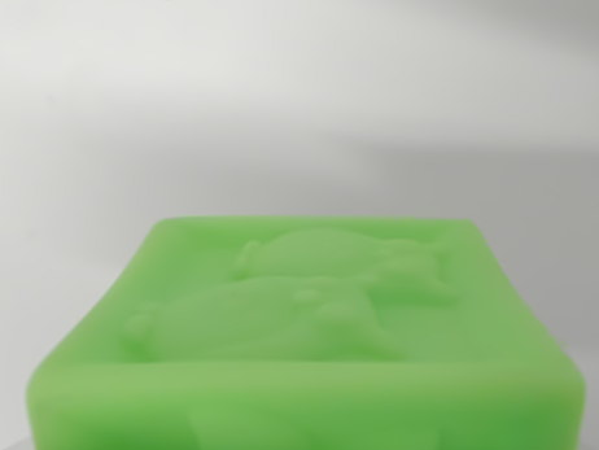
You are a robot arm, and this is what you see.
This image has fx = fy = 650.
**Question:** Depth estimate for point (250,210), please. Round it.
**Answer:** 18cm.

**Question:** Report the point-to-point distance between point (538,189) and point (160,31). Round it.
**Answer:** 11cm.

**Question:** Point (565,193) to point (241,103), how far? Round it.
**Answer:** 9cm.

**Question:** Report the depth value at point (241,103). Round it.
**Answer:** 17cm.

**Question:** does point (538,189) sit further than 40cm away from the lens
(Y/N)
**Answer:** N.

